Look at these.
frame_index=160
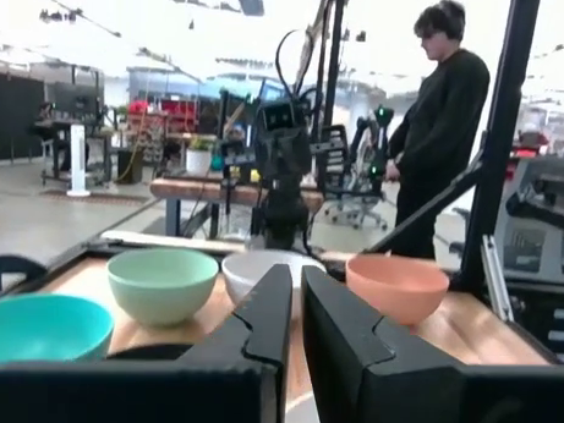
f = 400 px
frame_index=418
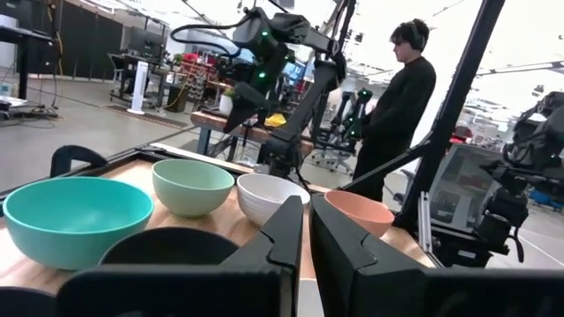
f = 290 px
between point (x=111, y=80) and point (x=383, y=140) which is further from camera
Point (x=111, y=80).

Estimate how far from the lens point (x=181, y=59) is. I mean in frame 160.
Approximately 4.87m.

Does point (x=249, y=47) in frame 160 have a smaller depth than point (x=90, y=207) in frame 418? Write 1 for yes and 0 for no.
0

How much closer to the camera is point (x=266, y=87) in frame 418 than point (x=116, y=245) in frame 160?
0.21m.

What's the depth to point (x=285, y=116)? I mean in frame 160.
Approximately 0.59m.

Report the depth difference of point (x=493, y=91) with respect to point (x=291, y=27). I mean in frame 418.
Approximately 3.75m.

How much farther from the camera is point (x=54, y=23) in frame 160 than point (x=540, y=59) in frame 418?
0.84m.

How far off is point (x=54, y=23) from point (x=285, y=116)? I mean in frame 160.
Approximately 5.54m.

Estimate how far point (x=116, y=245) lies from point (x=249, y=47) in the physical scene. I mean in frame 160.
Approximately 4.43m.

